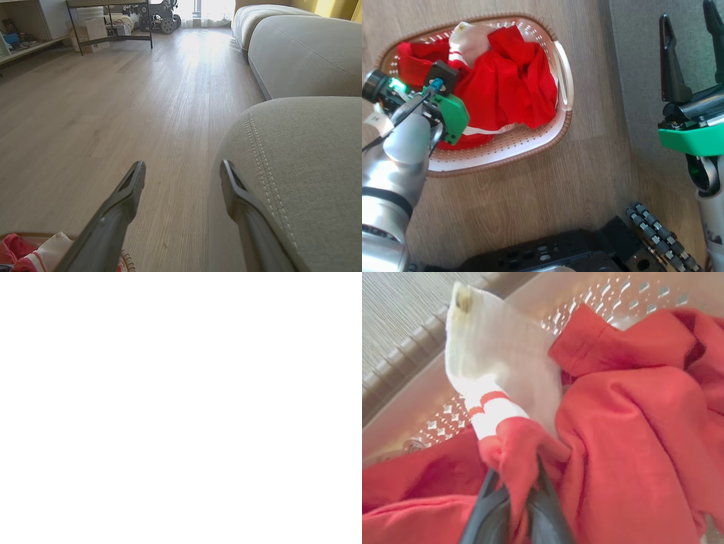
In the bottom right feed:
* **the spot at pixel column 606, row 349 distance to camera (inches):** 6
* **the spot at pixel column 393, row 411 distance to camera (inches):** 4
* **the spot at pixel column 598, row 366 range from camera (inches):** 6
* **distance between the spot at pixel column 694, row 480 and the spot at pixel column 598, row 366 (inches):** 3
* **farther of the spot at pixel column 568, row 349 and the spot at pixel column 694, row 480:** spot at pixel column 568, row 349
